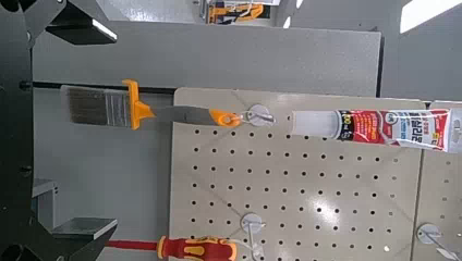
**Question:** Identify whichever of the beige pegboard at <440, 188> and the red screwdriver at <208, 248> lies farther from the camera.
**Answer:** the beige pegboard

